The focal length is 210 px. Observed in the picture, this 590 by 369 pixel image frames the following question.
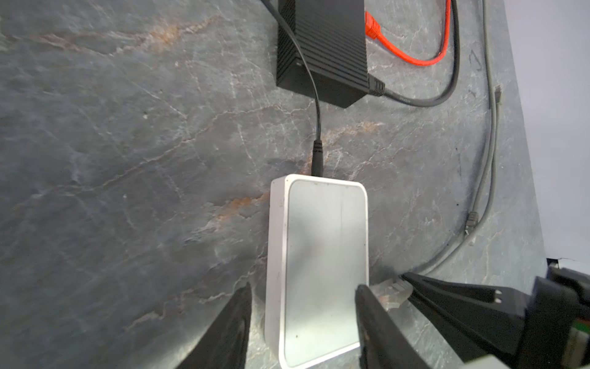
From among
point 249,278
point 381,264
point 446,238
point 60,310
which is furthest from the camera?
point 446,238

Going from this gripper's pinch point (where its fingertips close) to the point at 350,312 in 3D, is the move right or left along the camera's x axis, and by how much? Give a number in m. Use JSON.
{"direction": "right", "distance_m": 0.035}

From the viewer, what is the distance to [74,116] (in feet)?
0.315

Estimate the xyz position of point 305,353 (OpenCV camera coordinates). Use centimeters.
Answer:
(0.4, 9.2, 11.8)

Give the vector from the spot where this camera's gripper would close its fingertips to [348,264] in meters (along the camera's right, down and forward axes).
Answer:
(0.034, 0.002, 0.046)

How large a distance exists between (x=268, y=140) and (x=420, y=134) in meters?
0.191

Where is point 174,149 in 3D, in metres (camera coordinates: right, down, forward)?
(-0.069, -0.016, 0.115)

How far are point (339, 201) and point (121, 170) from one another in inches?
4.84

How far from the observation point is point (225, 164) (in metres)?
0.128

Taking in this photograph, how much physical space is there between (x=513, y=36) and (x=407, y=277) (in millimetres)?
637

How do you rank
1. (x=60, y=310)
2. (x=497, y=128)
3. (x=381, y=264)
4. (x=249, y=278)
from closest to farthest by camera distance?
(x=60, y=310) → (x=249, y=278) → (x=381, y=264) → (x=497, y=128)

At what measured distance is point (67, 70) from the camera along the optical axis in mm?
96

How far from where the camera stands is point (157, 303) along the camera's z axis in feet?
0.344

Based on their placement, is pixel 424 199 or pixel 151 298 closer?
pixel 151 298

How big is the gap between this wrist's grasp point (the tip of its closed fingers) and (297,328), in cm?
3.6

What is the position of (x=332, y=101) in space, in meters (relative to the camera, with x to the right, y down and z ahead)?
(0.028, -0.062, 0.170)

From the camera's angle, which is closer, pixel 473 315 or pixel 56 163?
pixel 56 163

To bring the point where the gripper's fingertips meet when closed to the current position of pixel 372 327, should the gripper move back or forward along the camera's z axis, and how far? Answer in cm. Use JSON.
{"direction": "back", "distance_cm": 2.1}

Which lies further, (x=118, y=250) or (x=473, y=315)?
(x=473, y=315)

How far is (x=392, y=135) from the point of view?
0.215 meters

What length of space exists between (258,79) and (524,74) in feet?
2.141

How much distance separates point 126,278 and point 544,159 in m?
0.731

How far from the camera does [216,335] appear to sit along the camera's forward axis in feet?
0.216

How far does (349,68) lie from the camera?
15.1 cm

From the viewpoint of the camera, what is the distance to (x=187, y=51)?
0.123m

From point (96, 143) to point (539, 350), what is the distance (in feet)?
0.818

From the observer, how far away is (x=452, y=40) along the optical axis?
0.311 metres
